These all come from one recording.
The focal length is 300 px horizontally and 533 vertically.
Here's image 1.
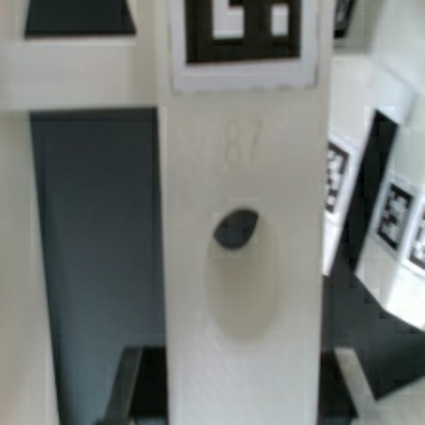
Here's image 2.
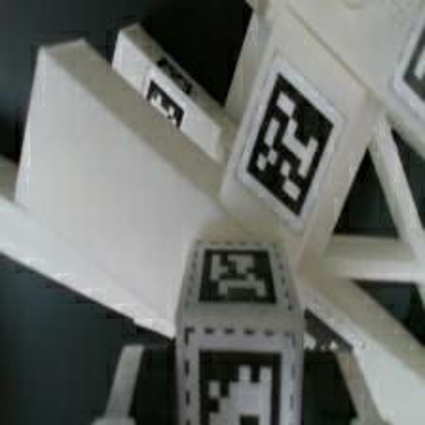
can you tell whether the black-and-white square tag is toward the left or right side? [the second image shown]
right
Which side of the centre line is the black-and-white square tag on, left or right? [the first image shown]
right
